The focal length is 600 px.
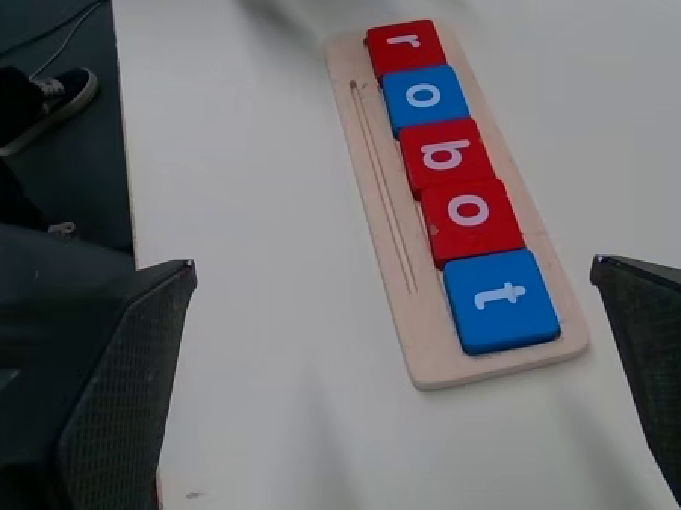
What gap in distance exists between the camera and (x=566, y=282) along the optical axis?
193 mm

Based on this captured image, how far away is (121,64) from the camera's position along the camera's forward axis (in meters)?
0.28

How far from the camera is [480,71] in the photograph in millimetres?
251

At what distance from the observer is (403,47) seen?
0.24m

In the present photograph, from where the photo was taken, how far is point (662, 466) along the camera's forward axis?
86 mm

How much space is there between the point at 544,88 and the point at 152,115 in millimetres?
168

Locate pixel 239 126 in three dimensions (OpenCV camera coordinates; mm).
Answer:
(-43, -55, 251)

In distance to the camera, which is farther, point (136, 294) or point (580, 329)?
point (580, 329)

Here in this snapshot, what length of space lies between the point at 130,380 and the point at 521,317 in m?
0.13

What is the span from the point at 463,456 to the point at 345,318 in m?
0.06

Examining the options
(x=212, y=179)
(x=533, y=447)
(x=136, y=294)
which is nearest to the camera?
(x=136, y=294)

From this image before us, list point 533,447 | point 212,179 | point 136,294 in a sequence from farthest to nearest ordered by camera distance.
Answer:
point 212,179, point 533,447, point 136,294

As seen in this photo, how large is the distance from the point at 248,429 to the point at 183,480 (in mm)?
24

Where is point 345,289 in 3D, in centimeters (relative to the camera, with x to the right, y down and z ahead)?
(0.2, 1.2, 21.0)

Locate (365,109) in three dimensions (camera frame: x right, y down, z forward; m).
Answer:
(0.010, -0.058, 0.236)

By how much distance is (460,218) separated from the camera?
0.656 ft

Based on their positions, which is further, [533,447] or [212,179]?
[212,179]

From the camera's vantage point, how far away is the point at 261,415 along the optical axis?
0.620ft

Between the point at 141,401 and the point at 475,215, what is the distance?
0.472 feet

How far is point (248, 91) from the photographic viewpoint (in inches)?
10.23

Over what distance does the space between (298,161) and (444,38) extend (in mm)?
86

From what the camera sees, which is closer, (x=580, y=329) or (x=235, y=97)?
(x=580, y=329)

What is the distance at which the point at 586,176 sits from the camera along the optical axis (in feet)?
0.73
